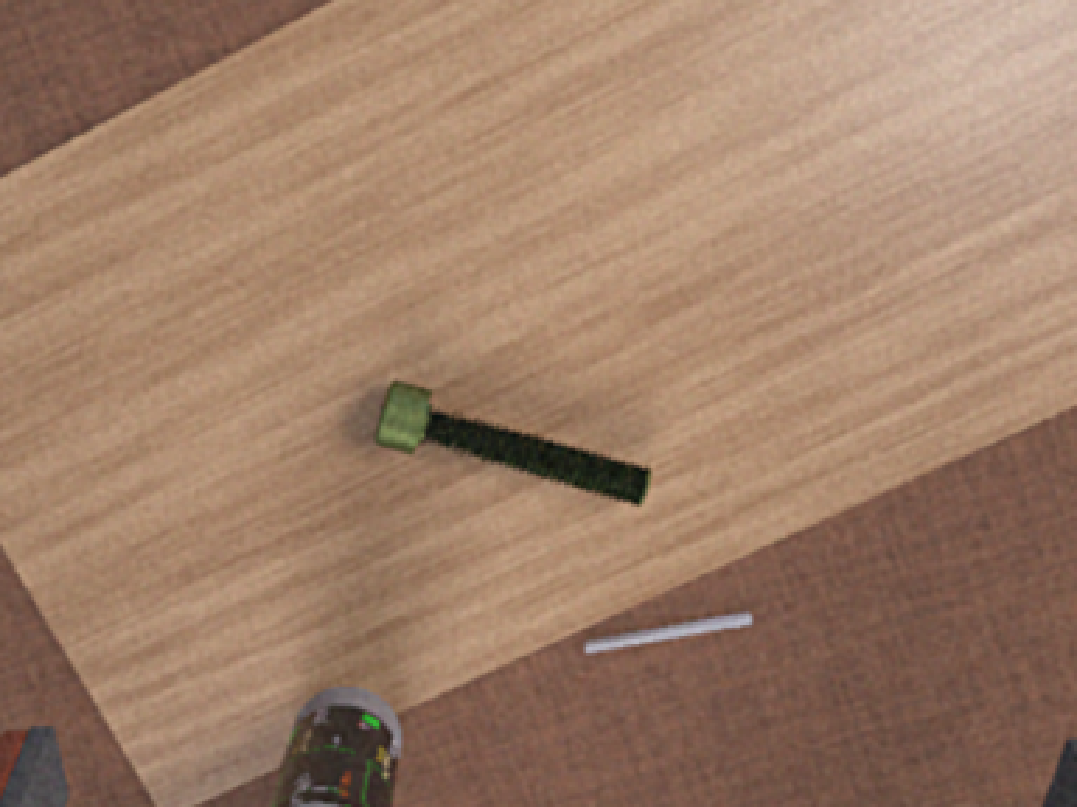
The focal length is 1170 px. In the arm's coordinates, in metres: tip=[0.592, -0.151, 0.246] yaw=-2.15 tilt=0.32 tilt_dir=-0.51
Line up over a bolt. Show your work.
Bolt: at (506, 446)
Where the gripper would land: (505, 292)
Error right in the image: about 0.001 m
Error up in the image: about -0.053 m
Image right, in the arm's axes = (cos(yaw), sin(yaw)) = (cos(-2.15), sin(-2.15)) = (-0.547, -0.837)
Image up, in the arm's axes = (-sin(yaw), cos(yaw)) = (0.837, -0.547)
Move = error right * image right + error up * image up = 0.001 * (-0.547, -0.837) + (-0.053) * (0.837, -0.547) = (-0.045, 0.028) m
Goal = tip + move = (0.592, -0.151) + (-0.045, 0.028) = (0.547, -0.123) m
Distance to move = sqrt((-0.045)^2 + 0.028^2) = 0.053 m
Lined up before the move (within 0.02 m)? 0.053 >= 0.02, so no
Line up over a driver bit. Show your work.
Driver bit: at (668, 631)
Where the gripper would land: (505, 292)
Error right in the image: about 0.065 m
Error up in the image: about -0.130 m
Image right, in the arm's axes = (cos(yaw), sin(yaw)) = (cos(-2.15), sin(-2.15)) = (-0.547, -0.837)
Image up, in the arm's axes = (-sin(yaw), cos(yaw)) = (0.837, -0.547)
Move = error right * image right + error up * image up = 0.065 * (-0.547, -0.837) + (-0.130) * (0.837, -0.547) = (-0.144, 0.017) m
Goal = tip + move = (0.592, -0.151) + (-0.144, 0.017) = (0.448, -0.134) m
Distance to move = sqrt((-0.144)^2 + 0.017^2) = 0.145 m
Lined up before the move (within 0.02 m)? 0.145 >= 0.02, so no
